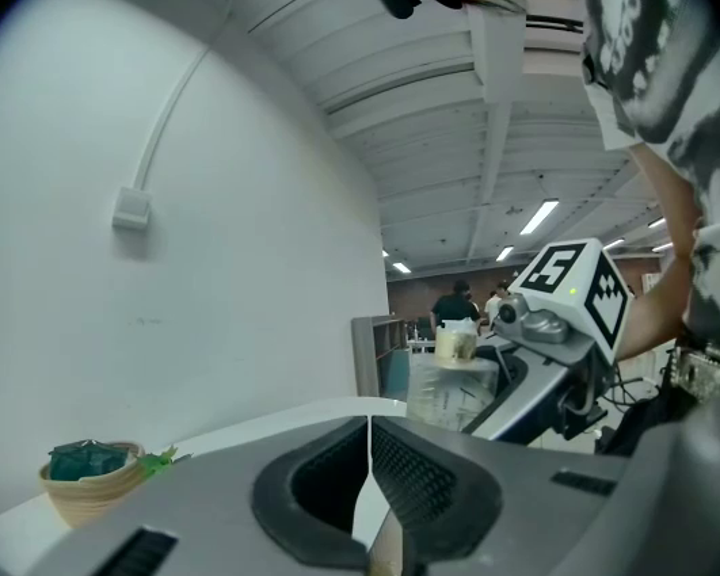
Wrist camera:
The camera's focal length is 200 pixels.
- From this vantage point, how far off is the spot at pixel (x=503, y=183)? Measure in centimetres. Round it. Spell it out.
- two hundred thirty-one centimetres
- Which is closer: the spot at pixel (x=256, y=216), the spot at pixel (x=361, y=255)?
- the spot at pixel (x=256, y=216)
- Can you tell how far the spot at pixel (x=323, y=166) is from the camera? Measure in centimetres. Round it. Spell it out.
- one hundred twenty-eight centimetres
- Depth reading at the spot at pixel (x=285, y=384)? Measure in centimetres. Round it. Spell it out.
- seventy-three centimetres
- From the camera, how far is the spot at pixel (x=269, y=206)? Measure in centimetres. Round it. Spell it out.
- eighty-one centimetres
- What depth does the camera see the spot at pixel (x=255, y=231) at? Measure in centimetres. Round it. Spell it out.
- seventy-three centimetres
